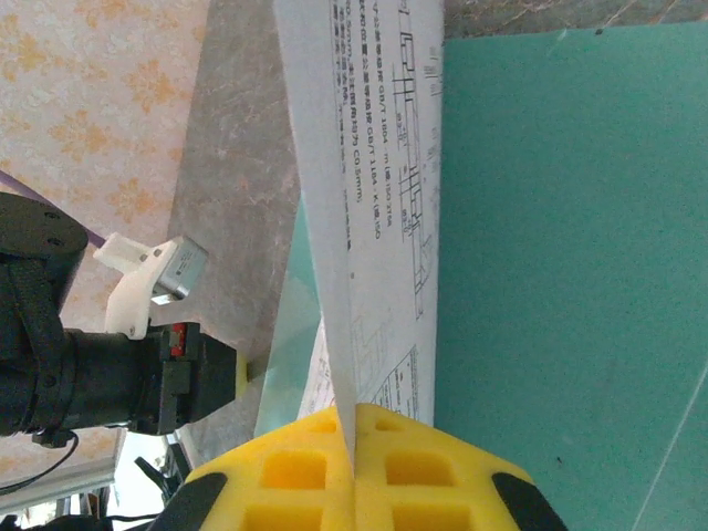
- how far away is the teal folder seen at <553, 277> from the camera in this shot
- Approx. 15.9 centimeters
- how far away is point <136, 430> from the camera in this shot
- Approx. 26.1 centimeters
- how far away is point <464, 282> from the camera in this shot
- Approx. 19.0 centimeters
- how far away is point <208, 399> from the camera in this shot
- Approx. 29.5 centimeters
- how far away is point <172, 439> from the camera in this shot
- Approx. 49.8 centimeters
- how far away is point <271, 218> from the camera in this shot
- Approx. 32.8 centimeters
